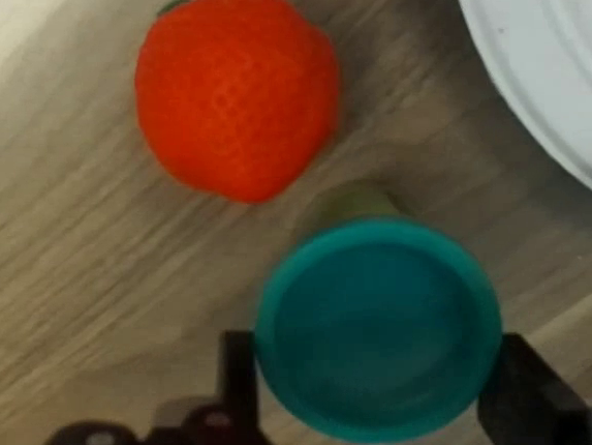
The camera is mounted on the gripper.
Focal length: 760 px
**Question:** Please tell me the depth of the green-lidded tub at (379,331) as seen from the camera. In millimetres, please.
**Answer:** Roughly 169mm.

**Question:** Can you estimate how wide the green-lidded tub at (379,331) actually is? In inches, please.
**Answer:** Just about 2.1in.

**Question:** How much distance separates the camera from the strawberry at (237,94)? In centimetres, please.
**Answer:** The strawberry at (237,94) sits about 15.0cm away.

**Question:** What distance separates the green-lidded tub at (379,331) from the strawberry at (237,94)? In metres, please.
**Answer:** 0.061m

